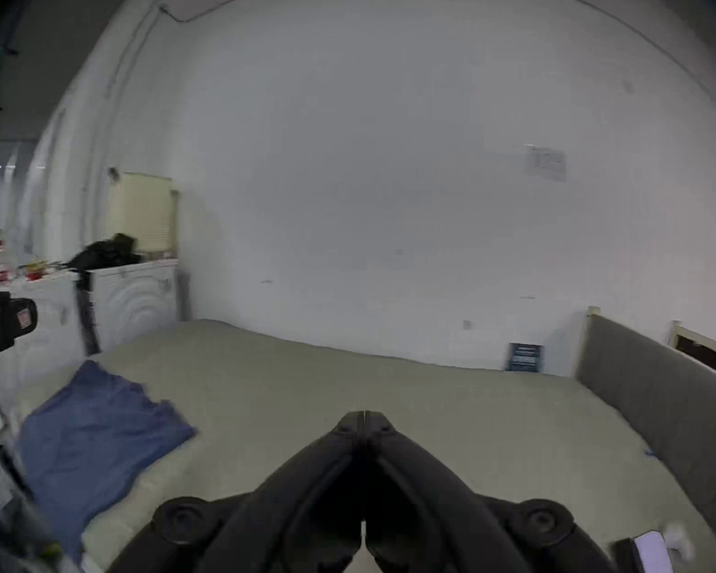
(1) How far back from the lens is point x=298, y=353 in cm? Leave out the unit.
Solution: 106.7
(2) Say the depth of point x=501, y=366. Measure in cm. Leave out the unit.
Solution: 105.5
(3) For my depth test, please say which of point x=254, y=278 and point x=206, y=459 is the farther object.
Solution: point x=254, y=278
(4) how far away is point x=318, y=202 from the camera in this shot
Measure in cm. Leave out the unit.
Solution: 116.4
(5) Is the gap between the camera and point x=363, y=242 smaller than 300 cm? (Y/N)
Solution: Y
